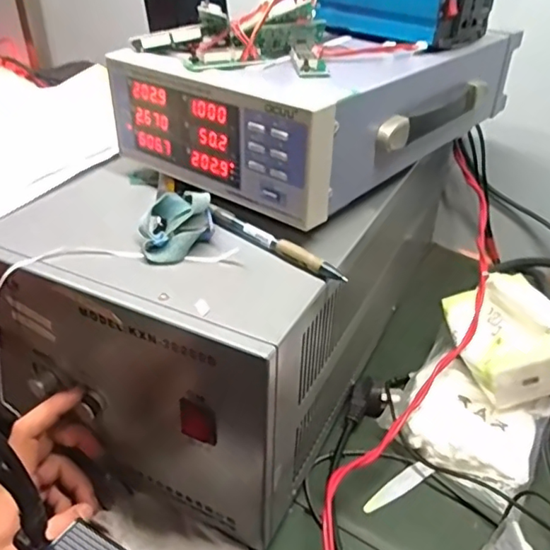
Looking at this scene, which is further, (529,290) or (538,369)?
(529,290)

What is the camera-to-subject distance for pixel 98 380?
441 mm

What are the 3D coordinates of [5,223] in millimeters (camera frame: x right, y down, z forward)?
(-214, -41, 433)

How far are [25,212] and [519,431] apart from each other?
464mm

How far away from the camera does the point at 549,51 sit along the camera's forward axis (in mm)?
740

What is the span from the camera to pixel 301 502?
0.462m

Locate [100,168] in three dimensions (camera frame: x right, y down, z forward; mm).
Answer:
(-163, -99, 507)

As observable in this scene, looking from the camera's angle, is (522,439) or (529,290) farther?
(529,290)

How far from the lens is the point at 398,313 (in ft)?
2.214

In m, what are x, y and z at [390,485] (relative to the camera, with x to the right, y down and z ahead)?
(0.100, 0.182, 0.473)

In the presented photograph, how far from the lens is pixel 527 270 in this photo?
752mm

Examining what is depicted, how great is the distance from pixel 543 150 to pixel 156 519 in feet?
2.308

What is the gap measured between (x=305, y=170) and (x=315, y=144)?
1.8 cm

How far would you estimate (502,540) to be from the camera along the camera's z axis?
0.412m

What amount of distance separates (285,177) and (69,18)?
3.521ft

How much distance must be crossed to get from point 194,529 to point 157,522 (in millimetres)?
35

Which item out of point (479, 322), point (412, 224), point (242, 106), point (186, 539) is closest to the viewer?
point (242, 106)

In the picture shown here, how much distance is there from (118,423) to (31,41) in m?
1.091

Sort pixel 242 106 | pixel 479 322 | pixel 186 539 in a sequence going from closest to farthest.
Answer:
pixel 242 106 → pixel 186 539 → pixel 479 322

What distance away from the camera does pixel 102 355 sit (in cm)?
44.1

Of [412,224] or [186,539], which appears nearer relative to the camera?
[186,539]

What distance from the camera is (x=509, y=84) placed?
77.7 centimetres

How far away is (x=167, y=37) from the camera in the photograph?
1.479 feet
